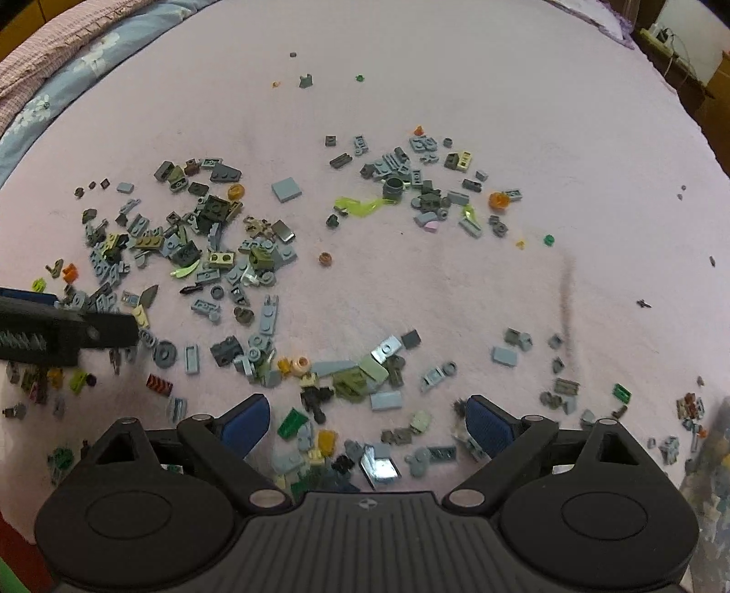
1. Give the depth of the green tile located at (292, 424) relative to the camera.
Approximately 158 millimeters.
2. Say the depth of the spot located at (315, 397).
Approximately 166 millimeters.
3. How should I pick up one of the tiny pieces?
Pinch it gently by its sides, taking care not to scatter the pieces around it.
4. Please identify which of the point at (387, 479) and the point at (208, 91) is nearest the camera.
The point at (387, 479).
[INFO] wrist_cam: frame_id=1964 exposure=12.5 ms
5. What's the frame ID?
Frame 1964
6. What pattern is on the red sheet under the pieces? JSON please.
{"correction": "the sheet under the pieces is not red; it is pale pinkish-white", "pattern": "none, it looks plain"}
7. At what distance from the camera does the spot located at (381, 467) appear?
Approximately 155 millimeters.
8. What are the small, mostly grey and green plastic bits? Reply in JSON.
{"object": "toy building brick pieces"}
